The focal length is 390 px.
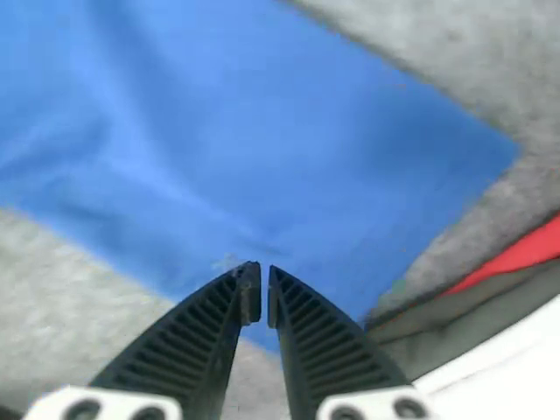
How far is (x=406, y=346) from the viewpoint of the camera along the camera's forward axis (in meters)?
0.204

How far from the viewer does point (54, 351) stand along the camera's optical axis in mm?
245

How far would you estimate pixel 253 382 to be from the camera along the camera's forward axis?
0.830ft

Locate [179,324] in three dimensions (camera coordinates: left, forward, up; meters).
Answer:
(0.027, 0.098, -0.028)

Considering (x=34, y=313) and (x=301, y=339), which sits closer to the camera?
(x=301, y=339)

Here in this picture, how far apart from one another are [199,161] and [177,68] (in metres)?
0.042

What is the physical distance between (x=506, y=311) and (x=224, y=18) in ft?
0.593

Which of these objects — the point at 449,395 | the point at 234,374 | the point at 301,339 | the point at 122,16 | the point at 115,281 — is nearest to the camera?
the point at 301,339

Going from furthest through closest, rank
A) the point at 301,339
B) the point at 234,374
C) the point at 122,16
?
the point at 234,374
the point at 122,16
the point at 301,339

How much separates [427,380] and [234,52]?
0.587ft

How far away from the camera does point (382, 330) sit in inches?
8.44

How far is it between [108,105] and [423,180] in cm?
14.9

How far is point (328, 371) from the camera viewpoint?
0.285ft

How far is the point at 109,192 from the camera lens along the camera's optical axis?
196 millimetres

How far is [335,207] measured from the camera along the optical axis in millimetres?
197

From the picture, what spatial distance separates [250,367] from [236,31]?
191 millimetres

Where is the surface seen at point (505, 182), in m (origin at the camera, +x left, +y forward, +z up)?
(-0.103, 0.188, 0.013)

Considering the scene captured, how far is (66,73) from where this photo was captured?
0.171 metres

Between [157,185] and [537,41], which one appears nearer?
[537,41]

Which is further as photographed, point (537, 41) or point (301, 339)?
point (537, 41)

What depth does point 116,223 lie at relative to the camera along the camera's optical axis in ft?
0.669

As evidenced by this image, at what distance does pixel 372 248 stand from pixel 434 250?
0.106 feet

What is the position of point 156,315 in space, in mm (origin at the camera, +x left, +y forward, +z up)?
(77, 231, -61)
